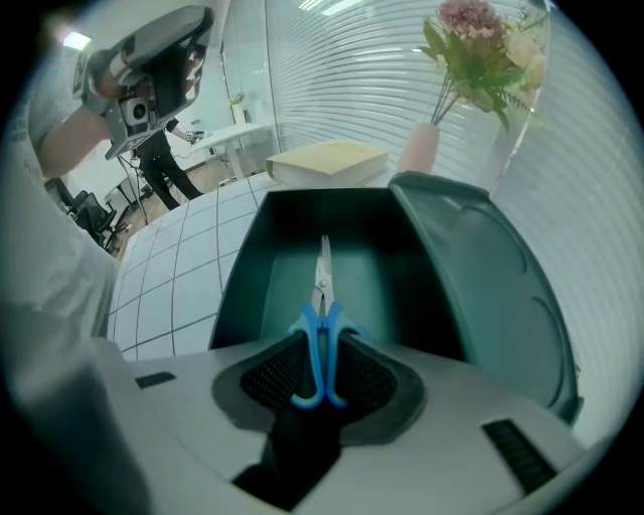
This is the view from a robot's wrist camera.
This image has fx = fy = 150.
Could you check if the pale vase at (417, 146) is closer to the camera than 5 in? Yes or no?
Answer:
no
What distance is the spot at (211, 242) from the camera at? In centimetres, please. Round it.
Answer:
It's 17 cm away.
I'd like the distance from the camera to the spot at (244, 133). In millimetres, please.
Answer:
689 mm, roughly.
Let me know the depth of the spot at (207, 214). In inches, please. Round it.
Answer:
Around 8 in.
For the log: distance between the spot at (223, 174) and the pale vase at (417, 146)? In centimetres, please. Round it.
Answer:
180 cm
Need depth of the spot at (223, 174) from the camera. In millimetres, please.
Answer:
Around 1321 mm.
